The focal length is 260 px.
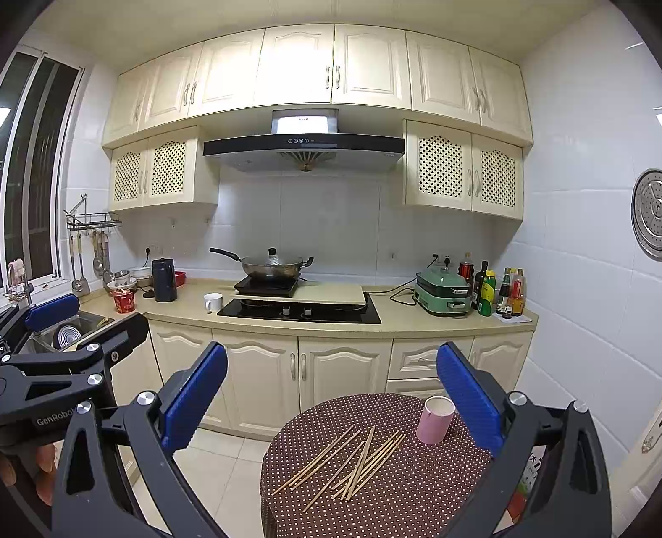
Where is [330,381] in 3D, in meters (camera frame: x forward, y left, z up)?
(1.093, 0.001, -0.504)

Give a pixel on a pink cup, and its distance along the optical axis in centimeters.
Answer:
(435, 419), 49.9 centimeters

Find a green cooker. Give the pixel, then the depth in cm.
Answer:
[443, 293], 114.6 cm

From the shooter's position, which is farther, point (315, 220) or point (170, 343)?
point (315, 220)

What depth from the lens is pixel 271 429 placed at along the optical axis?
1175 mm

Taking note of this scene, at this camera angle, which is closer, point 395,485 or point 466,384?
point 466,384

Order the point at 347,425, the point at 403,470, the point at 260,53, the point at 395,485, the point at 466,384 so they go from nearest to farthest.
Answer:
the point at 466,384 → the point at 395,485 → the point at 403,470 → the point at 347,425 → the point at 260,53

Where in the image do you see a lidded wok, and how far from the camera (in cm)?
[271, 266], 120.2 cm

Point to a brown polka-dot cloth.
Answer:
(395, 514)

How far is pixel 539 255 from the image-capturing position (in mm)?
1026

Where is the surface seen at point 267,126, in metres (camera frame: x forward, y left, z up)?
(1.241, 0.346, 0.784)

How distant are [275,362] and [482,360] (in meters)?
0.992

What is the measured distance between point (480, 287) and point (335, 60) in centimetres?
135.7

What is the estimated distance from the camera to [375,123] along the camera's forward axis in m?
1.182

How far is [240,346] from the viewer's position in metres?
1.072

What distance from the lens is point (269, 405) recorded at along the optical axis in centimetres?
113.8

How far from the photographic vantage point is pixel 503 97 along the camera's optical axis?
921 millimetres

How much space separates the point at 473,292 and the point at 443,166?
2.286 feet

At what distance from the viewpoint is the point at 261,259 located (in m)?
1.328

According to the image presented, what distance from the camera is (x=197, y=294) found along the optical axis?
1.376m

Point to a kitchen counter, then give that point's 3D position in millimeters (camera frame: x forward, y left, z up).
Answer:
(374, 329), at (1042, -179, -251)

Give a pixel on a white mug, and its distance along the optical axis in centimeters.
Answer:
(213, 302), 112.6 centimeters

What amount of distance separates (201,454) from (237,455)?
213 mm
